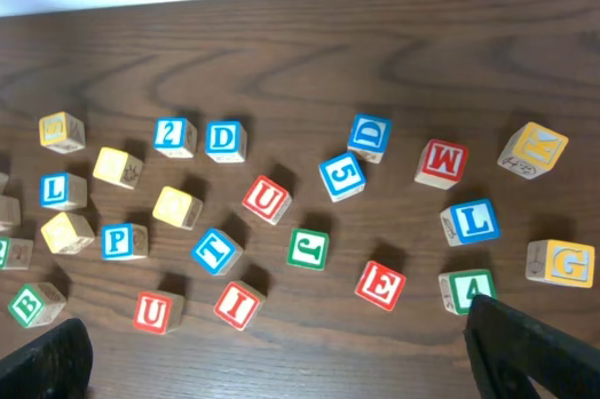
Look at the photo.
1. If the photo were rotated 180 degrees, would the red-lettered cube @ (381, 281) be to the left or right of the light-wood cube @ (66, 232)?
left
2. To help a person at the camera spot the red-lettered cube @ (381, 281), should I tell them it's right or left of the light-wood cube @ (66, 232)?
right
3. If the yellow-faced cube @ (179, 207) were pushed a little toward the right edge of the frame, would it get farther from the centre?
no
